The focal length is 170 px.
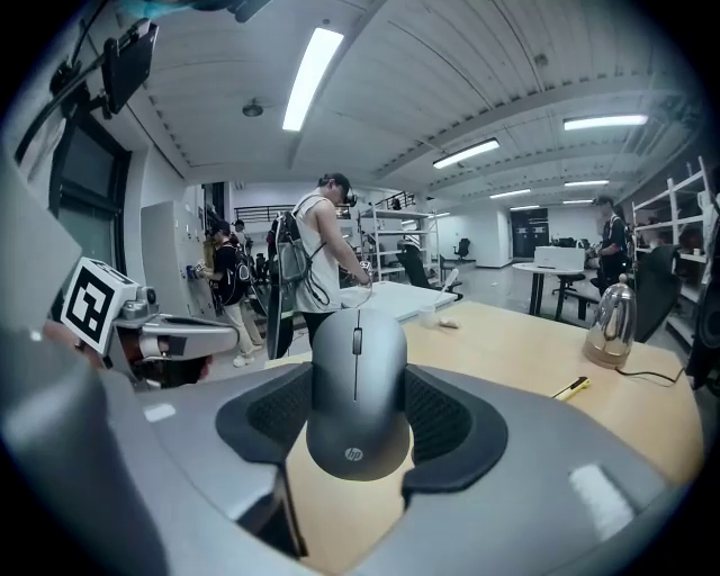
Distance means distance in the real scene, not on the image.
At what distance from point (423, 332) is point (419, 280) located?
1.329m

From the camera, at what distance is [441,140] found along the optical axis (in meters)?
2.052

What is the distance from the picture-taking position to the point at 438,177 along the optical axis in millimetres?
3685

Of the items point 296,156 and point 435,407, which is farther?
point 296,156

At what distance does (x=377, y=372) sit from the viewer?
8.8 centimetres

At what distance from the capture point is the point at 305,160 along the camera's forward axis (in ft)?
8.627

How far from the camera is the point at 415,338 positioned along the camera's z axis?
56.8 cm

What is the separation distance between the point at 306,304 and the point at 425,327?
0.619 meters

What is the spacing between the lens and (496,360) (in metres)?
0.365

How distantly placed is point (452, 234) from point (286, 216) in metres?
5.801

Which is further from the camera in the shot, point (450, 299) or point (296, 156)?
point (296, 156)

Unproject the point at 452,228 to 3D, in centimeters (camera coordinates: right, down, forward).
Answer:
(314.7, -170.4, 523.0)

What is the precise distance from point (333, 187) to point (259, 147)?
2.161 metres

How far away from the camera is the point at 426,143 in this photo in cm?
213.5

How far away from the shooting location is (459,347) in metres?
0.469

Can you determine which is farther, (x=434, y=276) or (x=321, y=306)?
(x=434, y=276)

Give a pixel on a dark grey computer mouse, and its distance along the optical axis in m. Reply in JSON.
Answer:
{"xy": [359, 388], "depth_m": 0.084}

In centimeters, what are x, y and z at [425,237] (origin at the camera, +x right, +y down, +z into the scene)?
(173.8, -109.0, 426.4)
